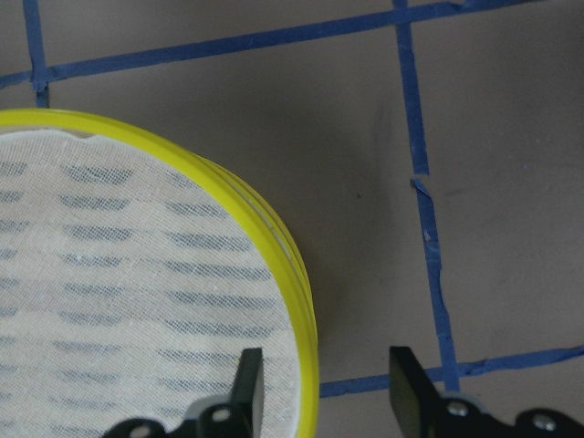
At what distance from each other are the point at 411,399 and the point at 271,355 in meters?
0.086

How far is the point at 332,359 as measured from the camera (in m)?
0.286

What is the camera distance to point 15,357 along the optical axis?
20.3cm

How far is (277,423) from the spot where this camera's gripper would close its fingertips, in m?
0.056

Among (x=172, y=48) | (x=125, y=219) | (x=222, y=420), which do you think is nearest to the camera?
(x=222, y=420)

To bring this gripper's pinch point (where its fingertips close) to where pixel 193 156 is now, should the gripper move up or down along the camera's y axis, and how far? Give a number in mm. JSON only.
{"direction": "up", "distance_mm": 82}

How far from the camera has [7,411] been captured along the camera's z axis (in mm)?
203

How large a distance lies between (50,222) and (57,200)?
11 millimetres

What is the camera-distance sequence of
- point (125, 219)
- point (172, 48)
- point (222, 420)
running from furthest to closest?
point (172, 48)
point (125, 219)
point (222, 420)

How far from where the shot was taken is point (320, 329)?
0.936 ft

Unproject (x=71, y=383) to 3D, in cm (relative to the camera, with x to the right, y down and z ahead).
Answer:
(-10.7, 7.9, 20.3)

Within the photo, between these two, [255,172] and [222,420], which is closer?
[222,420]

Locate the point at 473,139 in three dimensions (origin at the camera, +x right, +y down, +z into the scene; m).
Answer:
(0.117, -0.052, 0.278)

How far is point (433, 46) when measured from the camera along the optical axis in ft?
0.903

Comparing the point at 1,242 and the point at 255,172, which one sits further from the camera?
the point at 255,172

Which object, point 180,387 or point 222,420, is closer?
point 222,420

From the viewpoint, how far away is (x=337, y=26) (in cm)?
27.6

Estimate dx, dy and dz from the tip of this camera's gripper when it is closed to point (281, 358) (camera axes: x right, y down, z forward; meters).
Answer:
(-0.018, 0.007, 0.038)

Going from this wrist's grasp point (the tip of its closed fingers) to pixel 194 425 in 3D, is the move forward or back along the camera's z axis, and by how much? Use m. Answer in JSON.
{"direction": "back", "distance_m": 0.053}

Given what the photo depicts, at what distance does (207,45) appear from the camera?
0.278 meters

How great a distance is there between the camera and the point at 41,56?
0.281 meters

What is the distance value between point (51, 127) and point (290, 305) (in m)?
0.124

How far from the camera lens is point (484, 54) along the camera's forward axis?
10.82 inches

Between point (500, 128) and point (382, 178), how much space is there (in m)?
0.083

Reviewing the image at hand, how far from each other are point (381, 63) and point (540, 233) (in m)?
0.153

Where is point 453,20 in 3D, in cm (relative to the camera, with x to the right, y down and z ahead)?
(10.3, -12.9, 27.4)

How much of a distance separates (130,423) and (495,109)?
272 millimetres
